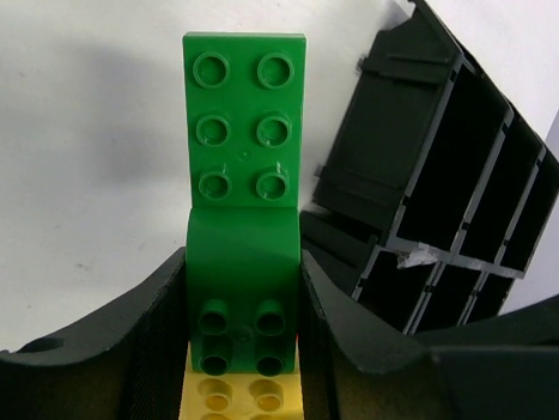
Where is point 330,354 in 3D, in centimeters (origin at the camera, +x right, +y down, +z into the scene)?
(0.8, 2.2, 7.3)

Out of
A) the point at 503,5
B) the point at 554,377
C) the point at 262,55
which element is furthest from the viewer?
the point at 503,5

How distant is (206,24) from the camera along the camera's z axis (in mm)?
262

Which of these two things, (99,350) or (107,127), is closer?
(99,350)

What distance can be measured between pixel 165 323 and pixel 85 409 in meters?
0.046

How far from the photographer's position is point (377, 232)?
33.3 centimetres

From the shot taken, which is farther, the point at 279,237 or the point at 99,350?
the point at 279,237

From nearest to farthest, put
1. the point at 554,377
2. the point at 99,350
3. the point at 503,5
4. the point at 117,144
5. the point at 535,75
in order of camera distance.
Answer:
1. the point at 554,377
2. the point at 99,350
3. the point at 117,144
4. the point at 503,5
5. the point at 535,75

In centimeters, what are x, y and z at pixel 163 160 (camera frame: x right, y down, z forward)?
(-6.9, -2.9, 27.6)

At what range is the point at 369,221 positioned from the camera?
333mm

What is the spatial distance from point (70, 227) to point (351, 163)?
0.204 meters

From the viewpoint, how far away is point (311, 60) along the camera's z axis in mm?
328

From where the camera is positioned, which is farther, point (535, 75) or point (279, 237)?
point (535, 75)

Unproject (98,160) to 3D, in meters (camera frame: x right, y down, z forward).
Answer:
(-0.098, -0.026, 0.248)

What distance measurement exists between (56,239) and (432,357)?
25.1 centimetres

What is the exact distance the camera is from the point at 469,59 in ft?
1.330

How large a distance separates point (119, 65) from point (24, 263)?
11.5 cm

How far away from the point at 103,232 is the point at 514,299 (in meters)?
0.694

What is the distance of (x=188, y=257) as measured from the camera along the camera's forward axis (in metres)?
0.126

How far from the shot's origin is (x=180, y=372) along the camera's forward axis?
124 millimetres

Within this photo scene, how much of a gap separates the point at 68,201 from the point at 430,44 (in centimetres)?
25.5

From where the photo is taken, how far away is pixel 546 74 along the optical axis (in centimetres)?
62.9

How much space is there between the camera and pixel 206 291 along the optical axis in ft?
0.423
